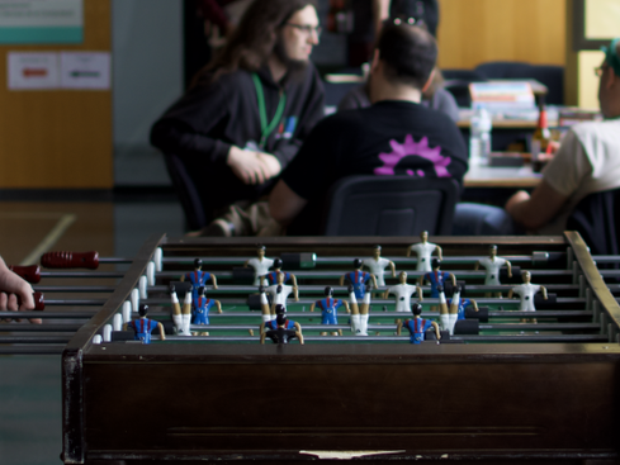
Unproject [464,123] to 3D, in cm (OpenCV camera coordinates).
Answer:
(60, -42, 552)

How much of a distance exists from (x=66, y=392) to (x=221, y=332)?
0.39 metres

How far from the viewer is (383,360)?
1.99 m

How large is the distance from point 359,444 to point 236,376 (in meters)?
0.19

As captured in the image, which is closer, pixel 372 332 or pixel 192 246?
pixel 372 332

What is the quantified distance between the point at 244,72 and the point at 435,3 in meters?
3.59

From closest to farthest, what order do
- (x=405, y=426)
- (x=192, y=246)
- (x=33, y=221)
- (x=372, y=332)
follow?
1. (x=405, y=426)
2. (x=372, y=332)
3. (x=192, y=246)
4. (x=33, y=221)

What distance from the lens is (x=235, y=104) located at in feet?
15.3

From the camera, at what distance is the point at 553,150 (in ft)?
17.2

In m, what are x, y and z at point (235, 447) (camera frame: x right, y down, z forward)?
(-0.10, 0.30, 2.01)

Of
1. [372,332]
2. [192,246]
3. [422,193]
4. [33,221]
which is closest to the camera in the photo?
[372,332]

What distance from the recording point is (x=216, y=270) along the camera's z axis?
108 inches

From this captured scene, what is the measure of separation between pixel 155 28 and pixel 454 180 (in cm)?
570

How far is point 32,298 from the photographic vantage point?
2560mm

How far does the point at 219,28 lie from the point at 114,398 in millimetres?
6940

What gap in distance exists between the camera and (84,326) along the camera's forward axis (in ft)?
7.13

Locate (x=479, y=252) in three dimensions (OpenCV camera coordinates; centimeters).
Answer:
(34, 4, 287)

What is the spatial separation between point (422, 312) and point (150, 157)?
718 centimetres

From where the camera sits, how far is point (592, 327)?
7.51ft

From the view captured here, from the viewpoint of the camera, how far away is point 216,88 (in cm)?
468

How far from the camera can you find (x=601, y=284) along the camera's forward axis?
2.39m

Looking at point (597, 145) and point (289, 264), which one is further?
point (597, 145)
